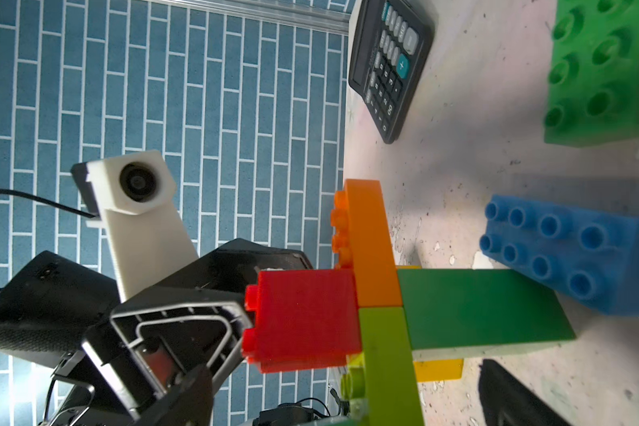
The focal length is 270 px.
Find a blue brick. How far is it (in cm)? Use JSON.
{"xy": [574, 252], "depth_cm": 10.0}
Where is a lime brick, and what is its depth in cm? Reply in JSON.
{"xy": [387, 378], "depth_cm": 9.5}
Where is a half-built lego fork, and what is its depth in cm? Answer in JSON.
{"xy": [378, 303], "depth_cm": 10.8}
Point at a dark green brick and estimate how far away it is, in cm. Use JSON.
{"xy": [479, 306], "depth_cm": 11.6}
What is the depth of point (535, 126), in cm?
14.1
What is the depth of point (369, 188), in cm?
13.7
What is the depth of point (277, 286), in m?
0.107
